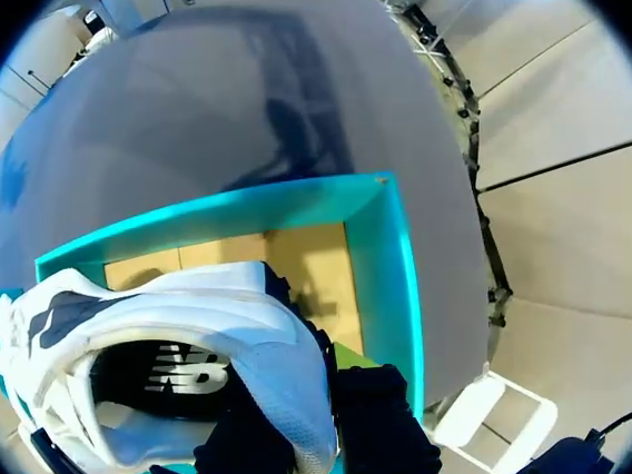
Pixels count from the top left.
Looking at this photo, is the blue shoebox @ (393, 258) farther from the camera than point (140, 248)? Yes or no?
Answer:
No.
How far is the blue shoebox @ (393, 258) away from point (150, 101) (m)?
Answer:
About 0.436 meters apart.
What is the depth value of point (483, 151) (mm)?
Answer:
Point (483, 151) sits about 1075 millimeters away.
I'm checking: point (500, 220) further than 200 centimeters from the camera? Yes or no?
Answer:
No.
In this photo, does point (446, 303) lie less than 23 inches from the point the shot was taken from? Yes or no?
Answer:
Yes.
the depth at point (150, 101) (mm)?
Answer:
The camera is 278 millimeters from point (150, 101).
